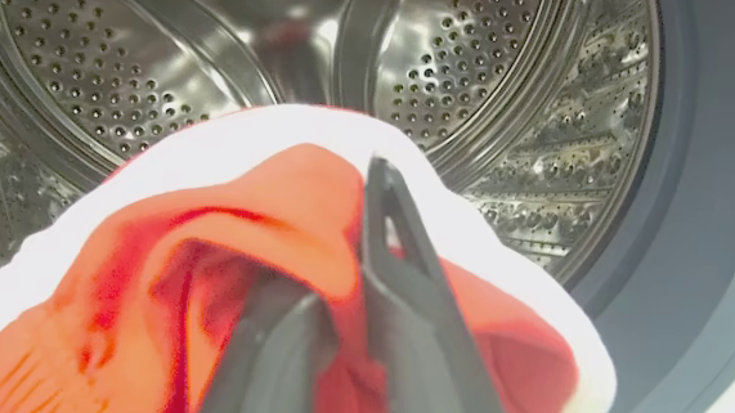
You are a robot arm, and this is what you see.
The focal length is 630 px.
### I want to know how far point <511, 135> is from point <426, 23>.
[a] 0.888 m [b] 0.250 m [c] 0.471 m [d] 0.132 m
[d]

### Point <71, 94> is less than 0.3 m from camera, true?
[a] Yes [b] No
[b]

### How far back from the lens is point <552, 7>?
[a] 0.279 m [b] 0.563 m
[b]

